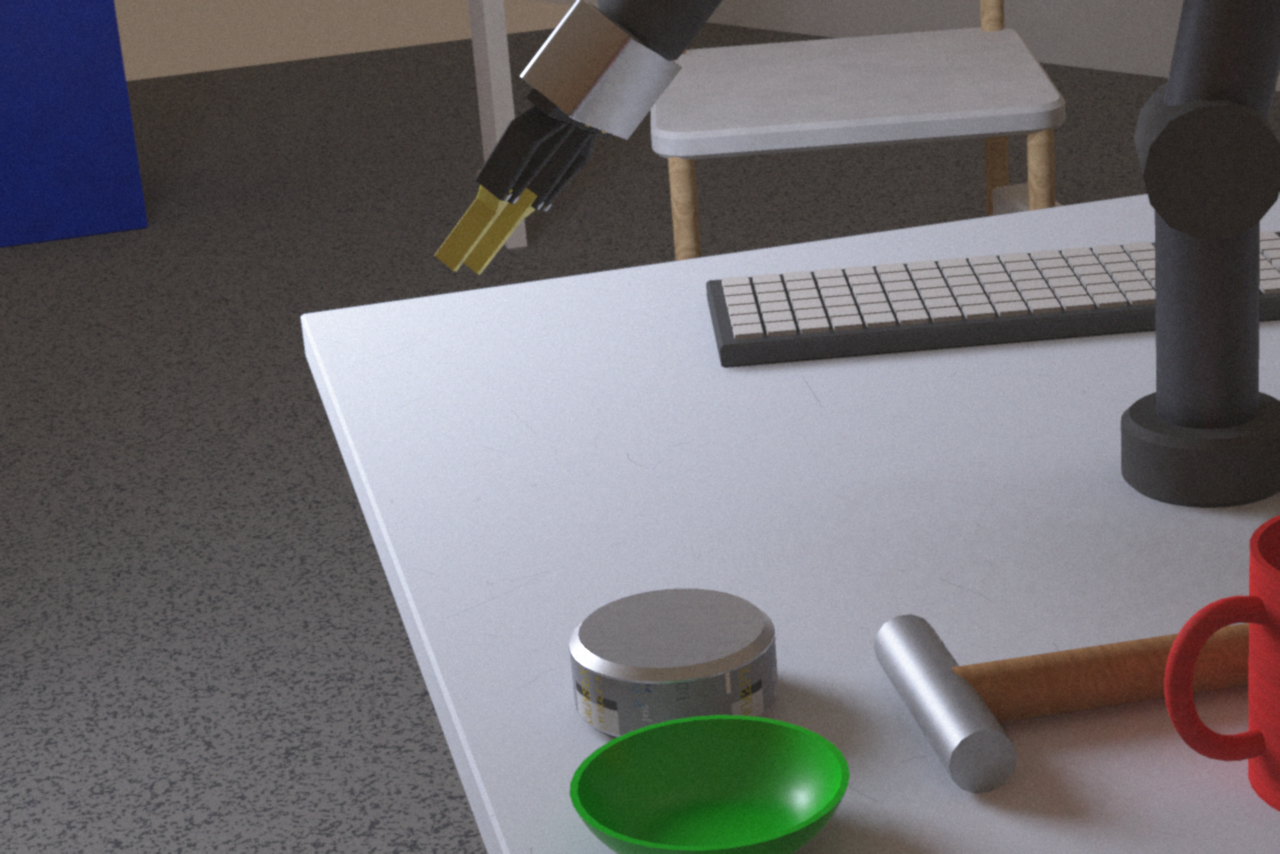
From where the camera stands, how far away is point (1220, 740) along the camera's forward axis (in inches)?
37.19

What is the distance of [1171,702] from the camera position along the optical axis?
93.5cm

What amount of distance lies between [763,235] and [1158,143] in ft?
9.163

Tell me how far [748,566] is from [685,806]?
9.26 inches

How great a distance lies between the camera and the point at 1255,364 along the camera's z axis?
122.0cm

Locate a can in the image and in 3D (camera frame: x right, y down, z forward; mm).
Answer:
(672, 659), at (13, 93, 1029)

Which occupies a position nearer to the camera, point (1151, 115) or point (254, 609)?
point (1151, 115)

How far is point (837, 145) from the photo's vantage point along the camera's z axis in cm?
269.8

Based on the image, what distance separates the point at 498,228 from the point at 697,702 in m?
0.339

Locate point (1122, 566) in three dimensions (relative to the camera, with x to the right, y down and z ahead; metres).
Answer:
(0.219, 0.063, 1.165)

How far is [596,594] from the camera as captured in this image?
1181 mm

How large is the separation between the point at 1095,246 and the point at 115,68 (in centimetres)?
287.6

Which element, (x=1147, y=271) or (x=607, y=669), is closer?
(x=607, y=669)

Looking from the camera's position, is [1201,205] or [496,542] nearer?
[1201,205]

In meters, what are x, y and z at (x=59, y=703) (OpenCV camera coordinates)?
(-0.583, 0.278, 2.581)

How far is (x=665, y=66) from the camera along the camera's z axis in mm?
1263

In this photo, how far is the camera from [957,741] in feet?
3.187

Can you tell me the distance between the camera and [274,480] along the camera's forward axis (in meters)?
3.124

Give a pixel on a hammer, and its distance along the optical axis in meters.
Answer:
[1030, 688], 1.018 meters
